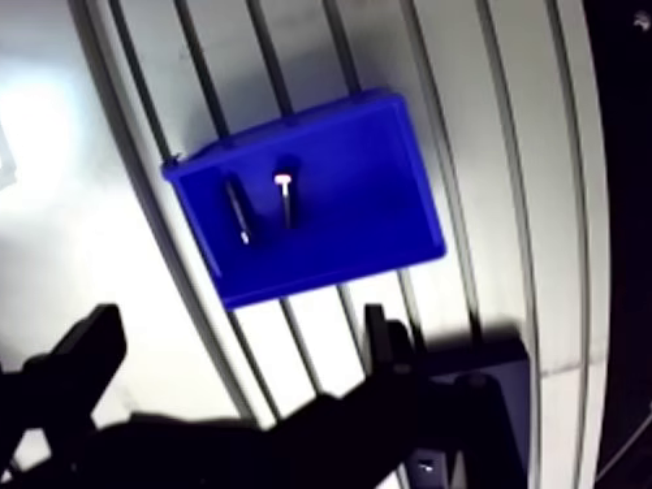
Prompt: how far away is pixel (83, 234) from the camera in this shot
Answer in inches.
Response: 15.1 in

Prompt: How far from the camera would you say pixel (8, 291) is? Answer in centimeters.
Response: 42.0 cm

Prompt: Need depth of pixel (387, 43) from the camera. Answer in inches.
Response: 12.4 in

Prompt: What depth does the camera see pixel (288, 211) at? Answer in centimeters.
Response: 36.2 cm

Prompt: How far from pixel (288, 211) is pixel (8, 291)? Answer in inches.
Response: 11.8 in

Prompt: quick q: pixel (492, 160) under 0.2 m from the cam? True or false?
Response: False

